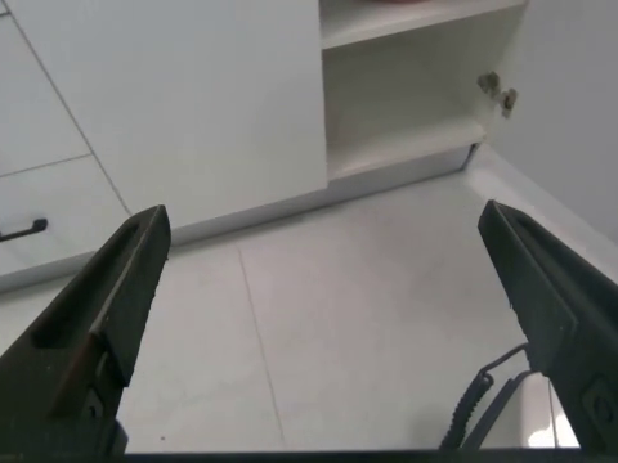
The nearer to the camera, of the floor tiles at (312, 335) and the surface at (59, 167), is the surface at (59, 167).
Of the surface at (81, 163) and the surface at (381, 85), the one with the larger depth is the surface at (381, 85).
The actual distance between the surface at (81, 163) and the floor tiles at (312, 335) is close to 494 millimeters.
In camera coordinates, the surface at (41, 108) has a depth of 582 millimeters.
